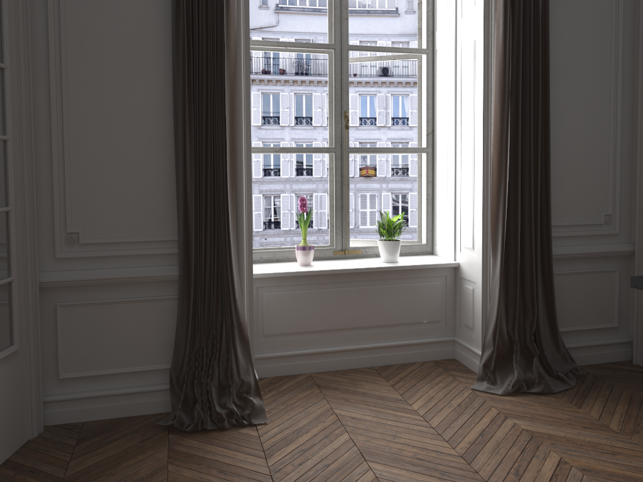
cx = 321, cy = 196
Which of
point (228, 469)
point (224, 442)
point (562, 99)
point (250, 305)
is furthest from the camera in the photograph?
point (562, 99)

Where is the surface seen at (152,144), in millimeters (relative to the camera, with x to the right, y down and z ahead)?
(-928, -281, 3042)

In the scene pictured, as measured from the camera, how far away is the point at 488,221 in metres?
3.56

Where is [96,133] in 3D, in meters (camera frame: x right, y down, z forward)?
(-1.20, -0.33, 2.97)

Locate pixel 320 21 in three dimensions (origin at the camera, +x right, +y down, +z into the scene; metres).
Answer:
(-0.01, -2.16, 6.84)

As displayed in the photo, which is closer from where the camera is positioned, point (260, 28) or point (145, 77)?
point (145, 77)

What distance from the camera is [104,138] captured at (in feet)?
9.77

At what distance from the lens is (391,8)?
6.94 metres

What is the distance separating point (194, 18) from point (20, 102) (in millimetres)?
973

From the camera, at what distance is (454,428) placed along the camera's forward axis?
2.88 m

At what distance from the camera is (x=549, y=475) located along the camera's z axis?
2429 millimetres

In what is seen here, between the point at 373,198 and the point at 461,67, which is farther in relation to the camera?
the point at 373,198

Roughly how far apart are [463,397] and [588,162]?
5.85 ft

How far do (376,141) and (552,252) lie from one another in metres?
3.70

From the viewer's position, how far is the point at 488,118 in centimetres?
353

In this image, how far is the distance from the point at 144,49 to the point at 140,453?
2.06 m

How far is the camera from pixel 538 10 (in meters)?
3.45

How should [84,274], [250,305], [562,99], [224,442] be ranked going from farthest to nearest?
1. [562,99]
2. [250,305]
3. [84,274]
4. [224,442]

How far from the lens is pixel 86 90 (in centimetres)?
295

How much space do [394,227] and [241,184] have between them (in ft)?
4.15

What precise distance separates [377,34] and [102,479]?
5.81 meters

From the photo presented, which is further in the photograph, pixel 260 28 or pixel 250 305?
pixel 260 28

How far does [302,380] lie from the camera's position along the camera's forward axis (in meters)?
3.55
